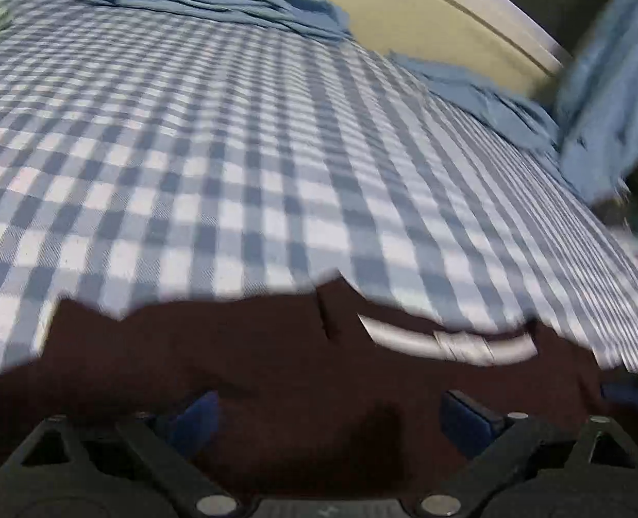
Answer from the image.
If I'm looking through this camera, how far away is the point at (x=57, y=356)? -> Looks like 0.108 meters.
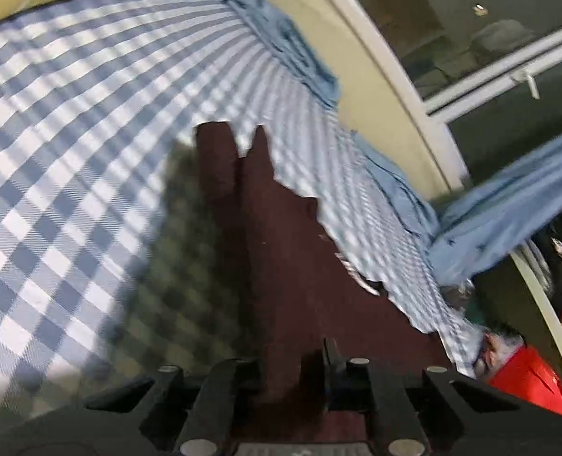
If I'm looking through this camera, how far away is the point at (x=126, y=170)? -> Looks like 0.190 meters.
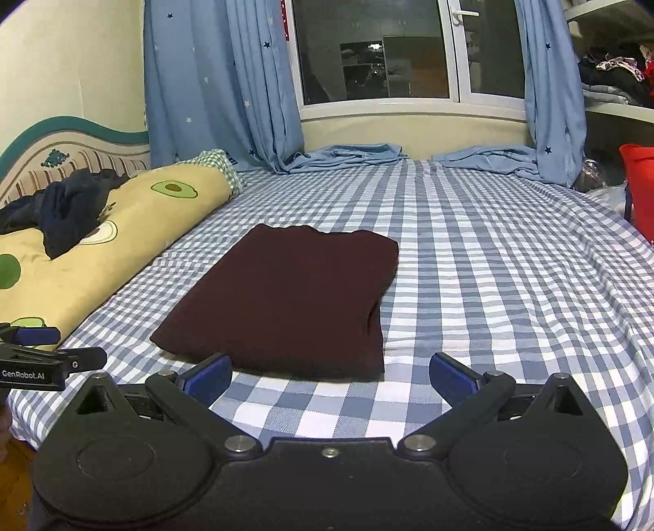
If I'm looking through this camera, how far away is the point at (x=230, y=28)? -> Looks like 0.988 meters.
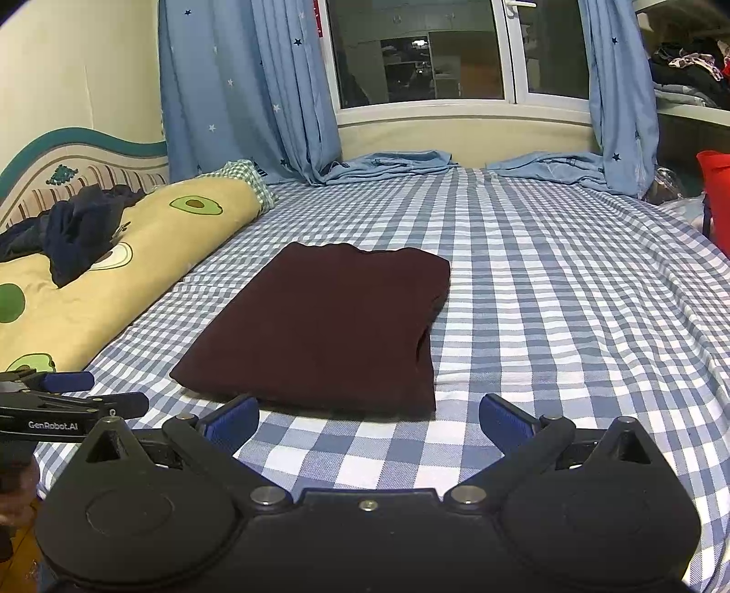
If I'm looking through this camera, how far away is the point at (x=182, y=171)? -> Looks like 1.419 meters.
